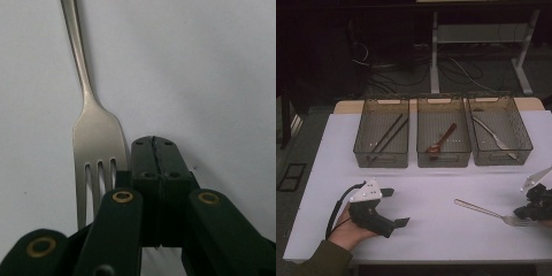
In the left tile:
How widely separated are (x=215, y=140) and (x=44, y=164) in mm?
77

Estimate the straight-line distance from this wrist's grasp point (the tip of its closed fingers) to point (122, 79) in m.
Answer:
0.035

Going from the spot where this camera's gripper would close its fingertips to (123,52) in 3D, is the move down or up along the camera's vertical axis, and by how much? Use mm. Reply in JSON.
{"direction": "up", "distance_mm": 46}

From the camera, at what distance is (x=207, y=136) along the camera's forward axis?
10.9 centimetres

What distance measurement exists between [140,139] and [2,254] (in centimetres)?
8.2

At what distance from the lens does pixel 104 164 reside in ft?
0.309

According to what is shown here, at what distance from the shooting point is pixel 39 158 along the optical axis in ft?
0.374

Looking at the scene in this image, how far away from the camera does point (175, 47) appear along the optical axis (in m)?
0.115

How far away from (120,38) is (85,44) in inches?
0.66

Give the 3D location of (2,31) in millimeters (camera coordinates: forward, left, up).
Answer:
(123, 68, 54)

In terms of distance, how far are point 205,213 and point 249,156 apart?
5.5 centimetres

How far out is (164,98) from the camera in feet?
0.369

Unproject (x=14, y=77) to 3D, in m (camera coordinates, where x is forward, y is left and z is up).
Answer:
(0.119, 0.061, 0.030)

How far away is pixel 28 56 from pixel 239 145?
0.107 m

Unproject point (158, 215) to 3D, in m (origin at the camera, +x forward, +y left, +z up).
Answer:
(0.075, -0.006, -0.023)

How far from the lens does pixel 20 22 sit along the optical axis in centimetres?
12.2

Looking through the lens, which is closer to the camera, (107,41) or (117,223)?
(117,223)

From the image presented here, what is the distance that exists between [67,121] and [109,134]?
3.0cm

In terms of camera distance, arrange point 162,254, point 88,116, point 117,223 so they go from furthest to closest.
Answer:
1. point 88,116
2. point 162,254
3. point 117,223

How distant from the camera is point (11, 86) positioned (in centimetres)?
11.9

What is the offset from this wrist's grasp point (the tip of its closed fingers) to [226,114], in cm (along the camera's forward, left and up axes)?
(-0.3, -3.4, 1.7)

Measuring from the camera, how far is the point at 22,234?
0.364 feet

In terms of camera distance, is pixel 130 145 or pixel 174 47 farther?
pixel 174 47

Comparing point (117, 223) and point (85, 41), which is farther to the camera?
point (85, 41)

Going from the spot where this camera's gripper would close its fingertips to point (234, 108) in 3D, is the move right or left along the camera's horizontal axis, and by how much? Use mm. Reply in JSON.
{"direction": "right", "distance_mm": 38}

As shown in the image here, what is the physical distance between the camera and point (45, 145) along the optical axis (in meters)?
0.114

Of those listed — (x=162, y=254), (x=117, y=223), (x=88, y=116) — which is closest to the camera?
(x=117, y=223)
